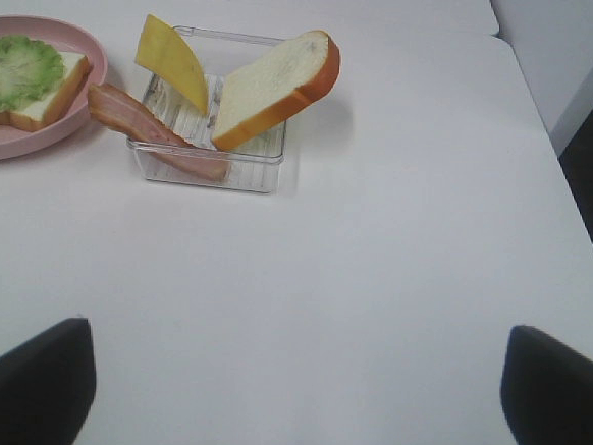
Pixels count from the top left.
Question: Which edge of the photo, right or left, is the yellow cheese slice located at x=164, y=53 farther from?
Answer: Right.

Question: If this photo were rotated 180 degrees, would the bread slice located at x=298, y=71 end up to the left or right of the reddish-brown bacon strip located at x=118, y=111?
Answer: Left.

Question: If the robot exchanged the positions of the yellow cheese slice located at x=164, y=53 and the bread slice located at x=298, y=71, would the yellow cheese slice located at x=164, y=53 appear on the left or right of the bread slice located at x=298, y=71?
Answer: Right.

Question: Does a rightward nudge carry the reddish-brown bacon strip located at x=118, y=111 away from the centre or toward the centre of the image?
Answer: Toward the centre.

